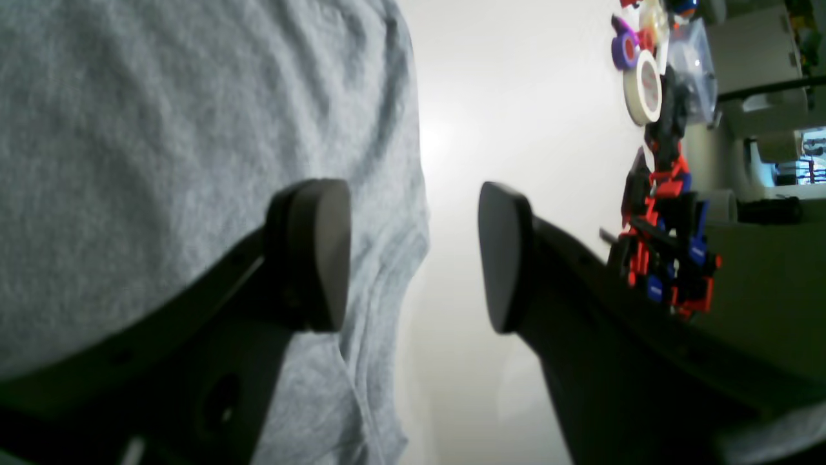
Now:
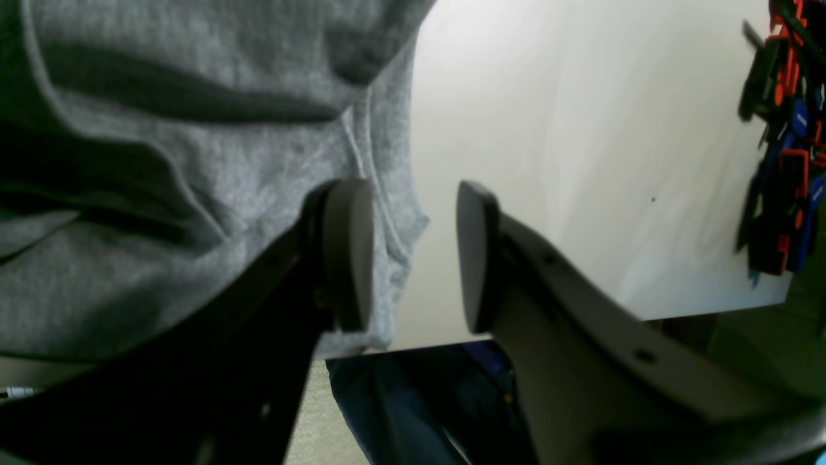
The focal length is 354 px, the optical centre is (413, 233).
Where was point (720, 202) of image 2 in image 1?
hidden
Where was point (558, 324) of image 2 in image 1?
on the gripper
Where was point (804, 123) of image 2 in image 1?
[657, 291]
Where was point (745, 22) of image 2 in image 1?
[602, 225]
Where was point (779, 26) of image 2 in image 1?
[626, 225]
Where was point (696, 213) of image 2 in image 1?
hidden
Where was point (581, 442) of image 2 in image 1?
on the gripper
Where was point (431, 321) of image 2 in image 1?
out of view
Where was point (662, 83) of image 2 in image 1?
hidden
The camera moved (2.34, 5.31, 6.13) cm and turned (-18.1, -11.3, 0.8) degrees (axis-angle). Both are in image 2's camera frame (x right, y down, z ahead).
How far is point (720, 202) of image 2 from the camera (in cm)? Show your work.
Same point in image 1: hidden, so can't triangulate
Depth by eye ≈ 41.5 cm
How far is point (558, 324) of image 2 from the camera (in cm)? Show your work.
Same point in image 1: it moves with the camera, so can't triangulate
Depth by eye ≈ 6.5 cm
